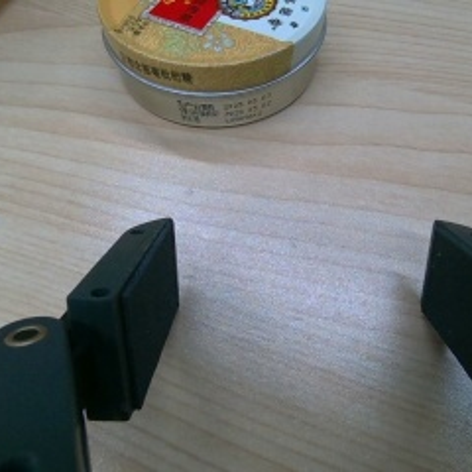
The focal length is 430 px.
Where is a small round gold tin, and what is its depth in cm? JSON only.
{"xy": [213, 56], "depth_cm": 11.7}
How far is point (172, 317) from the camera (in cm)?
9.4
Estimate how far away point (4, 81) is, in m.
0.14
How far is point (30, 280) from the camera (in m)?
0.11
